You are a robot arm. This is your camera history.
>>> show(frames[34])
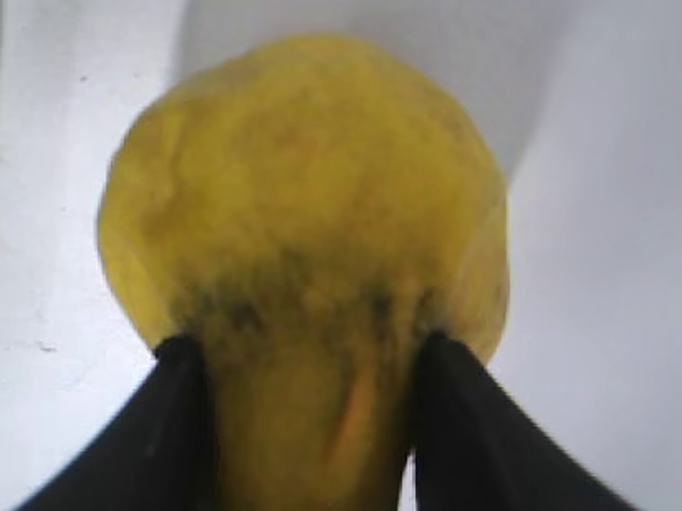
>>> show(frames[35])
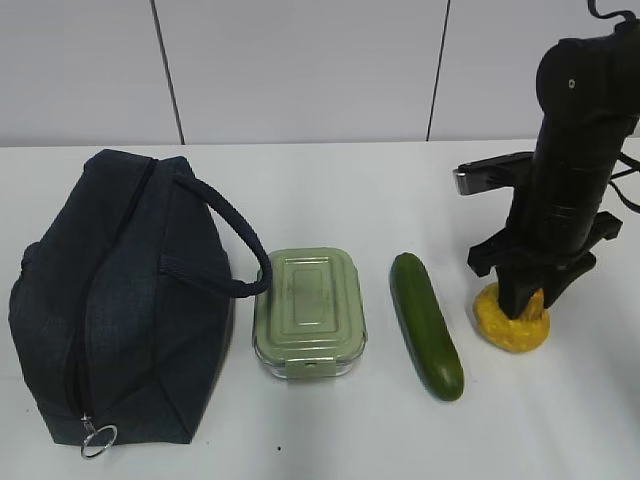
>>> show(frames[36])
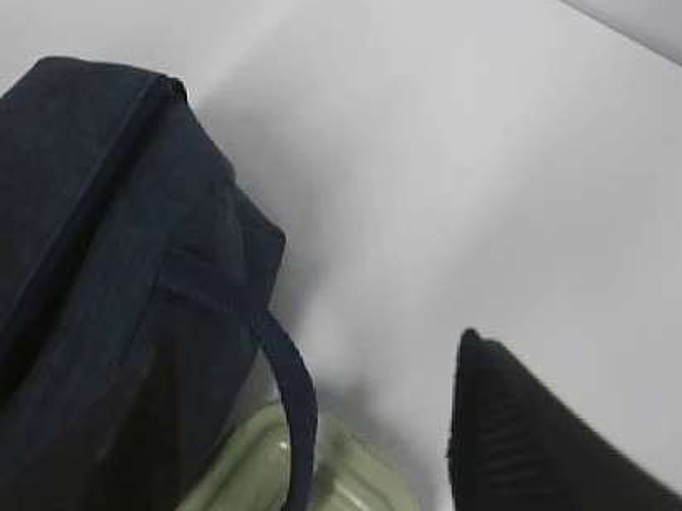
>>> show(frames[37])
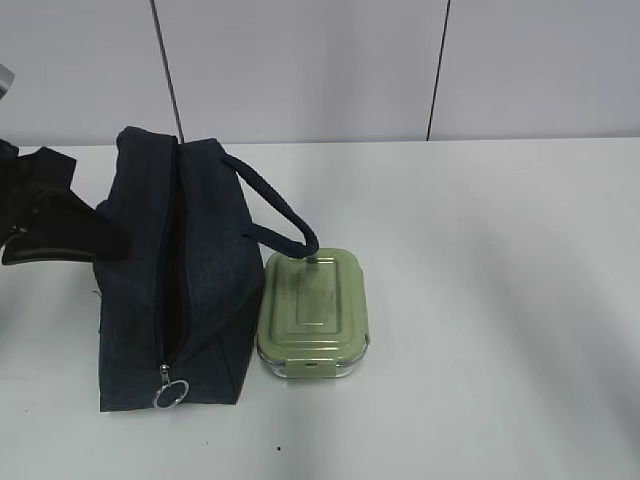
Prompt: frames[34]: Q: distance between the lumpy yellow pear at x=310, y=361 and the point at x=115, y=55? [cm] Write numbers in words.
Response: Eight centimetres.

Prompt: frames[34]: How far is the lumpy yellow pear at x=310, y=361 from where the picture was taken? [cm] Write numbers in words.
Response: Ten centimetres.

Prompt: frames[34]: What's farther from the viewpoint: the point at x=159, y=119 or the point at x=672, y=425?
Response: The point at x=672, y=425.

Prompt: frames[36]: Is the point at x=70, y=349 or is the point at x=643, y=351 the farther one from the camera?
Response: The point at x=643, y=351.

